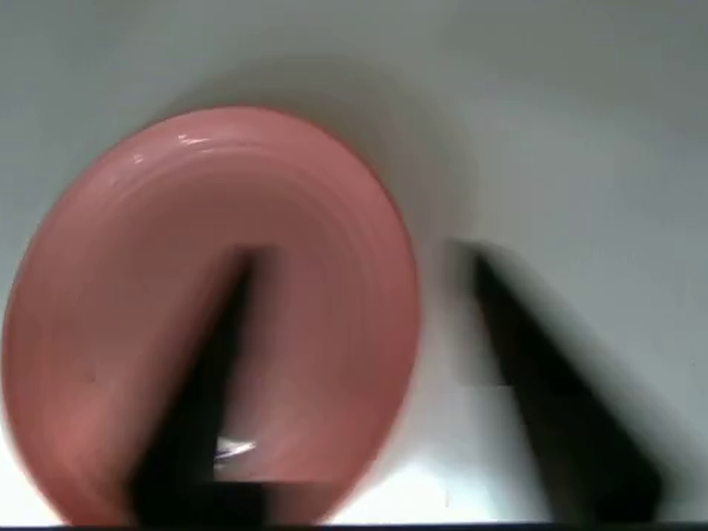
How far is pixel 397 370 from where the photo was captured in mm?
155

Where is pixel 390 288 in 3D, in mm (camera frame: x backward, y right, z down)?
(-160, 12, 8)

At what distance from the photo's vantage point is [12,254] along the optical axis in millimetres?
198

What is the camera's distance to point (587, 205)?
0.504 ft

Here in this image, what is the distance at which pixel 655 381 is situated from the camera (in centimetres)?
14.1

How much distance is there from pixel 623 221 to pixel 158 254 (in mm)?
159

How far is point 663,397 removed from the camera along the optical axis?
13.9 centimetres

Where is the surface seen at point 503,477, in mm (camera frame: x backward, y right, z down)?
(-145, 44, 62)

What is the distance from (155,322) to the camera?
6.90 inches

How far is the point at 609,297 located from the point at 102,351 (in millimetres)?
175

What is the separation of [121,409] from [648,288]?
6.97 inches

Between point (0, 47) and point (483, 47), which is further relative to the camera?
point (0, 47)

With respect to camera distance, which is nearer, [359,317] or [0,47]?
[359,317]

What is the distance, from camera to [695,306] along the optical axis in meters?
0.142

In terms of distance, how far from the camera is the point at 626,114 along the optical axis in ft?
0.514

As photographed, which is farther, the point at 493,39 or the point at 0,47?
the point at 0,47

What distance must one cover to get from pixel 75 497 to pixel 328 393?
99 mm
